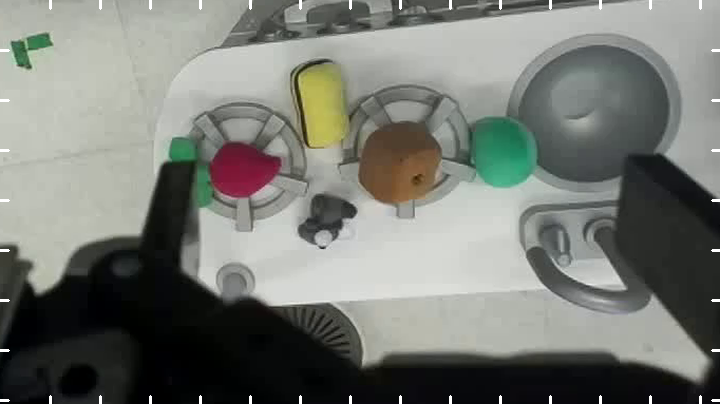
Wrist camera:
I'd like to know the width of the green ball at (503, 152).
0.068 meters
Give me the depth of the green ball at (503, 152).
0.747 meters
